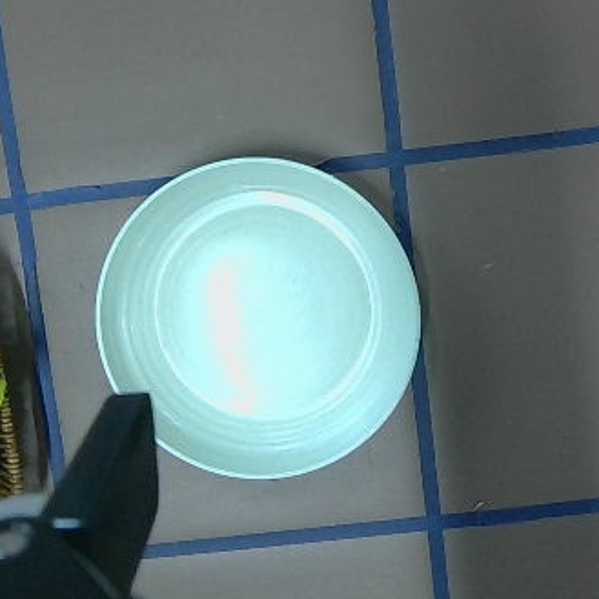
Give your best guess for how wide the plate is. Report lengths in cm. 19.4 cm.
